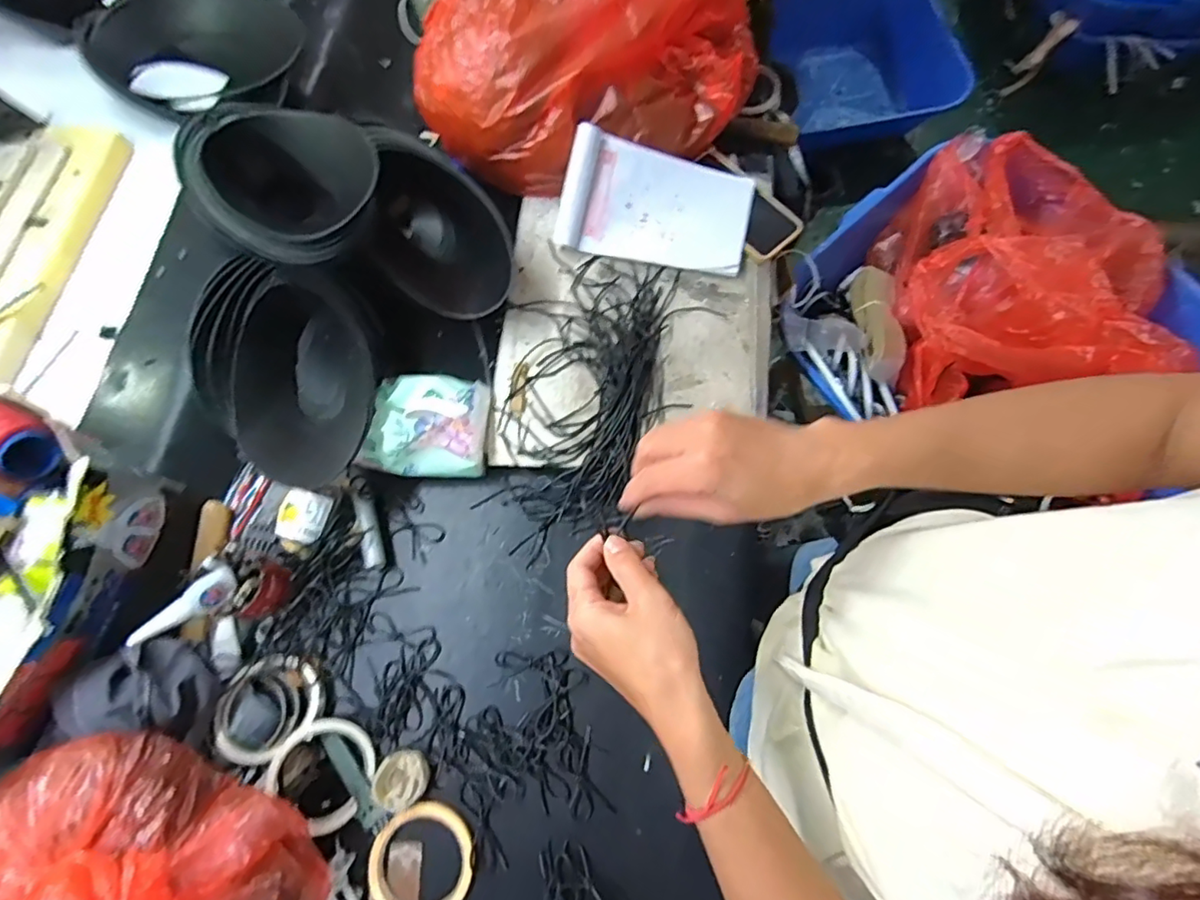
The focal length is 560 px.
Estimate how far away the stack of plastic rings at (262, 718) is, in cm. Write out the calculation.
Endpoints: (213, 753), (311, 664)
Actual size ≈ 12.9 cm
Size in pixels = √((311 − 213)² + (753 − 664)²) = 132 px
Depth = focal length × actual size ÷ size in pixels = 560 × 12.9 ÷ 132 = 54.7 cm
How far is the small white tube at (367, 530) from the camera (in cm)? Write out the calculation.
Endpoints: (361, 491), (376, 570)
Actual size ≈ 8.5 cm
Size in pixels = √((376 − 361)² + (570 − 491)²) = 80 px
Depth = focal length × actual size ÷ size in pixels = 560 × 8.5 ÷ 80 = 59.5 cm
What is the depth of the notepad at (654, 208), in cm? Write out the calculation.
Endpoints: (563, 182), (747, 227)
Actual size ≈ 22.8 cm
Size in pixels = √((747 − 563)² + (227 − 182)²) = 189 px
Depth = focal length × actual size ÷ size in pixels = 560 × 22.8 ÷ 189 = 67.6 cm
